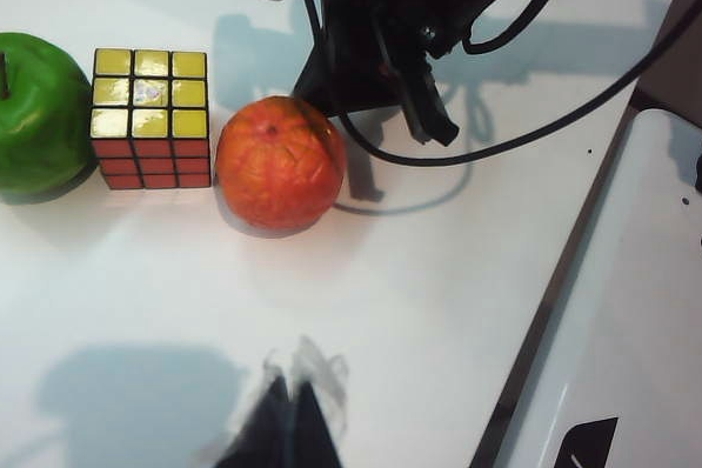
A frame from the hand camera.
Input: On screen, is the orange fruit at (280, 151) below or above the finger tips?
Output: The orange fruit at (280, 151) appears above the finger tips in the image.
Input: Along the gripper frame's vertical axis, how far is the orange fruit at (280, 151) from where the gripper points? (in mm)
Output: You'd move 33 mm down.
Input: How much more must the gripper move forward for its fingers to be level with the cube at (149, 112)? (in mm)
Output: The cube at (149, 112) is 192 mm ahead.
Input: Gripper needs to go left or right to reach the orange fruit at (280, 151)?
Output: It's left for the orange fruit at (280, 151).
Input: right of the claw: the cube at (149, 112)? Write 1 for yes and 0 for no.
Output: 0
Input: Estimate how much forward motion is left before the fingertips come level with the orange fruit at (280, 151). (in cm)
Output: 17.5 cm in the pointing direction.
